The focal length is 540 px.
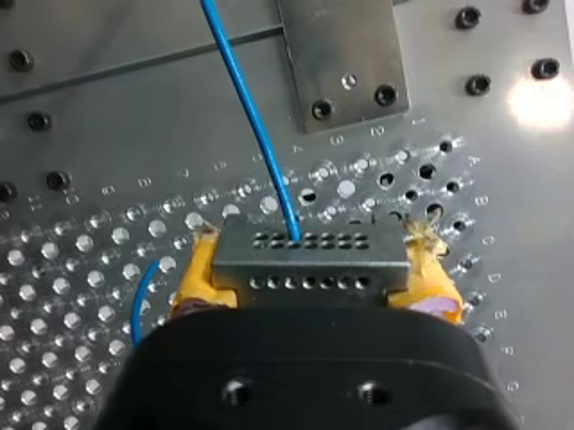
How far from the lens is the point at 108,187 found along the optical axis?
281 mm

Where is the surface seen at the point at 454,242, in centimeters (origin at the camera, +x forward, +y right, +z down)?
(26.4, 8.4, 1.4)

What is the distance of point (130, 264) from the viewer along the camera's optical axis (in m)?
0.288

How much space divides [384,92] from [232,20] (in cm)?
8.0

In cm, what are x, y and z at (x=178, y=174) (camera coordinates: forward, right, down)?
(27.5, -5.5, -2.0)

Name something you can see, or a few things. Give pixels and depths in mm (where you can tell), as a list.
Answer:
- grey connector [307,246]: 121 mm
- blue cable [253,115]

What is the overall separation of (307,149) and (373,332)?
0.624 ft

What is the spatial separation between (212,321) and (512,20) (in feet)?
0.723

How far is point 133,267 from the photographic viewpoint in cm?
28.9

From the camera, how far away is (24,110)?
0.279 m

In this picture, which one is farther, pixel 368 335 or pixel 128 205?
pixel 128 205

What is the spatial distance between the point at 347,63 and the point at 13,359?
24.3 cm

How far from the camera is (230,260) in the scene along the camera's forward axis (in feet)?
0.387

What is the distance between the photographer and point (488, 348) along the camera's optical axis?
272 millimetres

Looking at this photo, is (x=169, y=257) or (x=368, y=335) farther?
(x=169, y=257)

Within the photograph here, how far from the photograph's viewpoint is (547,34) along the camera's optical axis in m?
0.241

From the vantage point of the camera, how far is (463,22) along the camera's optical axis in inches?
9.59
